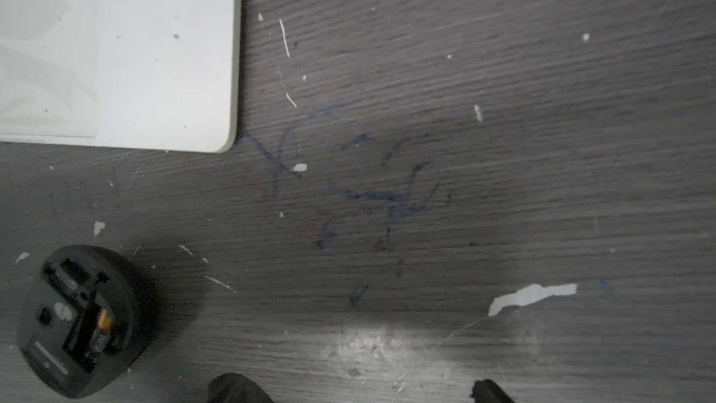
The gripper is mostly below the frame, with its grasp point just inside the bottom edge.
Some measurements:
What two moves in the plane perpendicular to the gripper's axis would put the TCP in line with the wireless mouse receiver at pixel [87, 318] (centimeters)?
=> left by 13.9, down by 2.1
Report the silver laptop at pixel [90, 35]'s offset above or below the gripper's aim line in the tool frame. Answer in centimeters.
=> up by 9.7
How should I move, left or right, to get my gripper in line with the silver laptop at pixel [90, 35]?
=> left
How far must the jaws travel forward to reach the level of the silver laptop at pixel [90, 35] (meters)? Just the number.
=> 0.123
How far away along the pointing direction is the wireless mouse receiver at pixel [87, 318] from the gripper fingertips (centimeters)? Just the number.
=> 5.2
